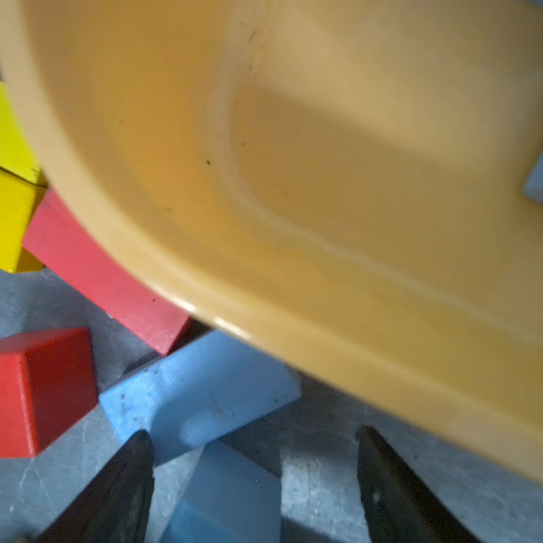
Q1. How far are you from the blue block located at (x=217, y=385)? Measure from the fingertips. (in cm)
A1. 2.1 cm.

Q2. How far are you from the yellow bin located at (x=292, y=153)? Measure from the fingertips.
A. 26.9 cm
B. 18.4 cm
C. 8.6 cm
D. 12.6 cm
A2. C

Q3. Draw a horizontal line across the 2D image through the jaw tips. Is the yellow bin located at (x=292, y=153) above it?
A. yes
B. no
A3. A

